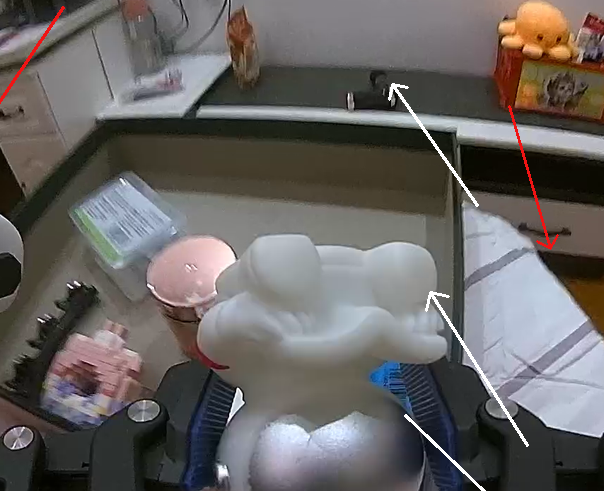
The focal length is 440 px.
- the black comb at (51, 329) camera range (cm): 23
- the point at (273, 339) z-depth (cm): 8
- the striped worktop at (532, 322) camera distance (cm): 22
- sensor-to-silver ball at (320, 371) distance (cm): 8
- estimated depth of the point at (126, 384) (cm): 19
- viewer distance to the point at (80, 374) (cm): 20
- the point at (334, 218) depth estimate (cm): 30
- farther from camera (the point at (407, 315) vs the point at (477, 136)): point at (477, 136)
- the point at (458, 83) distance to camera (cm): 110
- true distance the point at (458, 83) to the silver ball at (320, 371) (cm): 120
